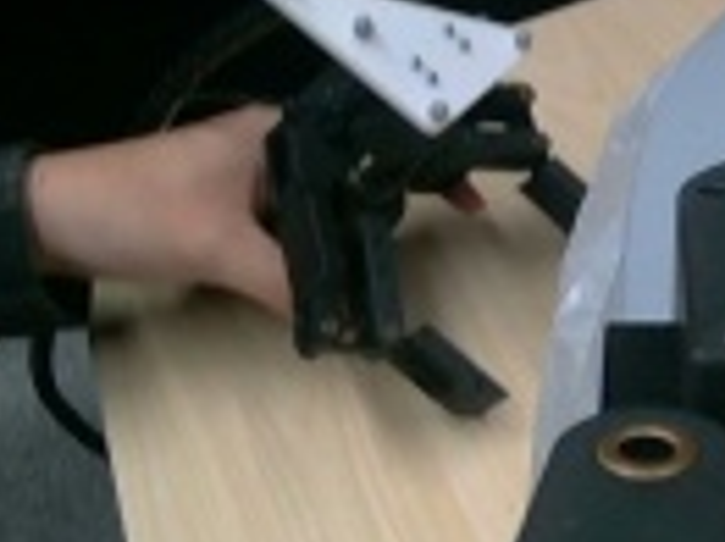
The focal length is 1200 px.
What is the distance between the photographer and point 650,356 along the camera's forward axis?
0.09 metres

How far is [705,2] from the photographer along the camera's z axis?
0.60 m

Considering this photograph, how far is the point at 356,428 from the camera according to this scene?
453 millimetres

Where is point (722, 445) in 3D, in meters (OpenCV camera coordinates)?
(0.021, 0.011, 0.070)

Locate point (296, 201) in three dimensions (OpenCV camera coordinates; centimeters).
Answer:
(-2.1, -2.4, 43.0)

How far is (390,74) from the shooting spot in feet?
1.29

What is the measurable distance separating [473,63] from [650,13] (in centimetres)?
23.0

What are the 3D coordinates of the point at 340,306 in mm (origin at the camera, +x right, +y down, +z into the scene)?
(-5, 12, 420)

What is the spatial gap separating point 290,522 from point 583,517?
373mm

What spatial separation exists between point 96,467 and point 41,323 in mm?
908

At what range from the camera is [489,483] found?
41.8 centimetres

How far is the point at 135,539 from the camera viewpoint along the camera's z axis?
0.45 m

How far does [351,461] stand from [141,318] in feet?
0.42

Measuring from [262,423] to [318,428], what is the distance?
0.072 ft

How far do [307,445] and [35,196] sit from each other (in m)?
0.13

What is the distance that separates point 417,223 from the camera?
1.733ft

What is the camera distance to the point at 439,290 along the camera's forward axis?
0.49m

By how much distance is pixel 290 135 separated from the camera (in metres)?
0.43
